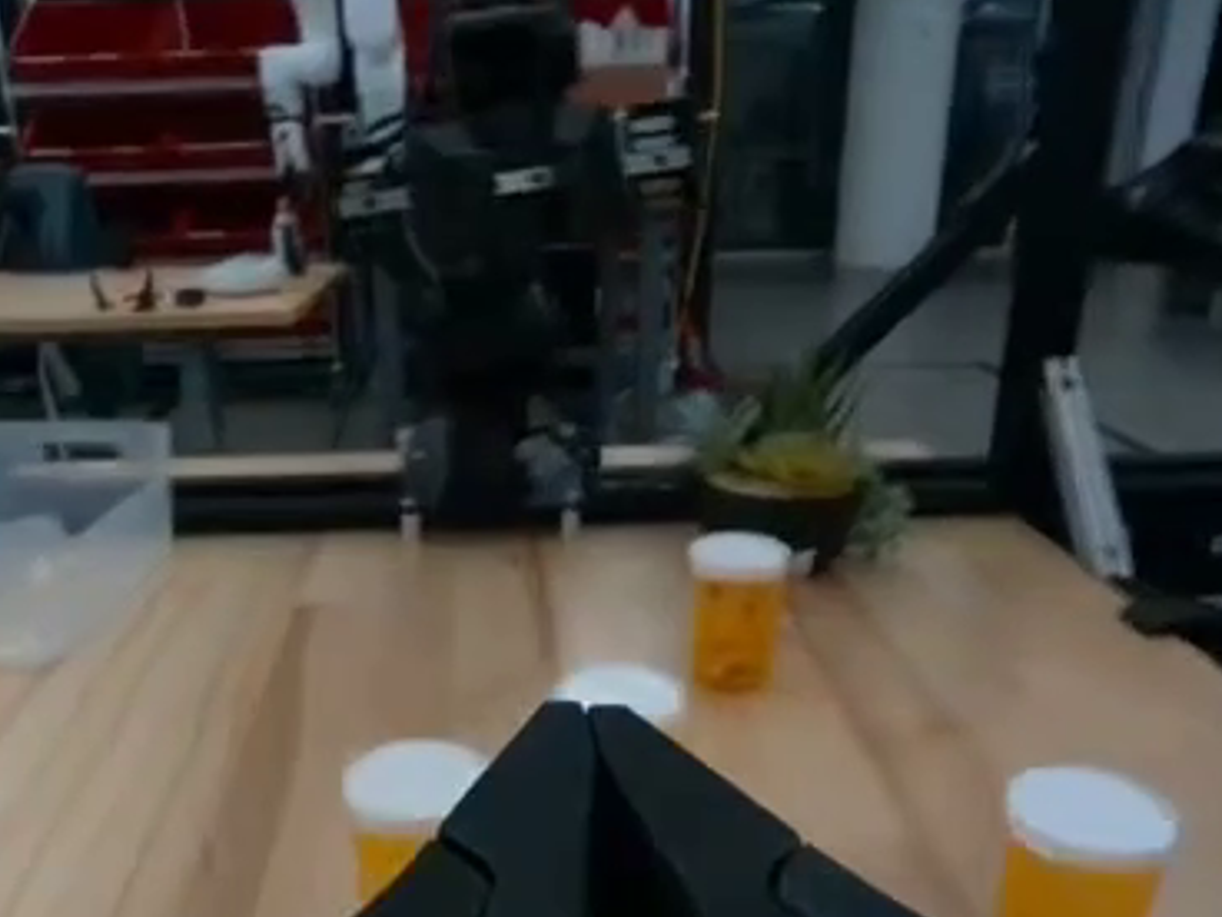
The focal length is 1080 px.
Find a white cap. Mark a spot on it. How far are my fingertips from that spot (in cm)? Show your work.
Where the fingertips would meet: pixel (603, 764), depth ≈ 11.0 cm
White cap: pixel (1087, 815), depth ≈ 31.5 cm
Forward = object depth - fingertip depth = 31.5 - 11.0 = 20.5 cm
Right of the fingertips ≈ 16.2 cm
Down from the fingertips ≈ 5.2 cm
Distance = sqrt(forward^2 + right^2 + down^2) = sqrt(20.5^2 + 16.2^2 + 5.2^2) = 26.6 cm
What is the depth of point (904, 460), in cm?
76.3
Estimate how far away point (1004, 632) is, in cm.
57.0
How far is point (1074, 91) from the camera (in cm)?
63.3
